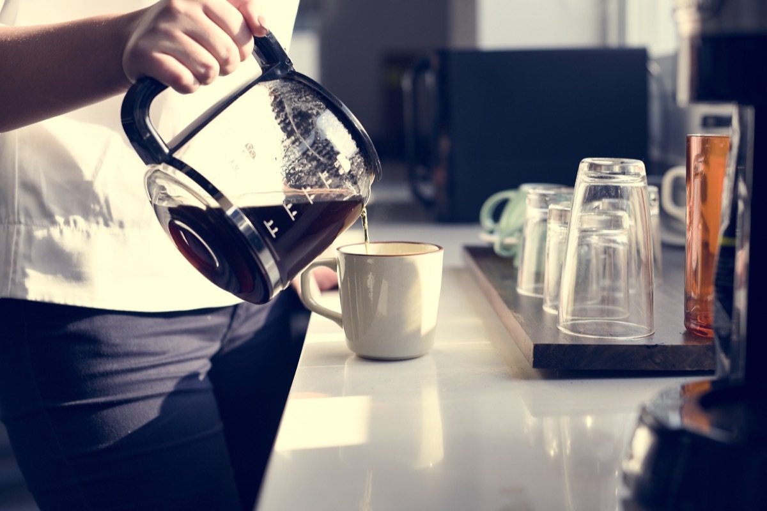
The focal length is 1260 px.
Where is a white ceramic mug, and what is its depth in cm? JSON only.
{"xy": [383, 296], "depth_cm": 105.5}
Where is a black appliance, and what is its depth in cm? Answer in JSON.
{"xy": [517, 119], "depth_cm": 180.3}
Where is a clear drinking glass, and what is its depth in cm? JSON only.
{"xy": [609, 253], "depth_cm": 105.8}
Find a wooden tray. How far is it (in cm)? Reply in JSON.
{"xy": [587, 349], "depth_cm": 100.8}
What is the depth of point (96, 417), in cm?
114.2
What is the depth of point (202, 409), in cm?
120.7
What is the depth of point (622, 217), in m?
1.049
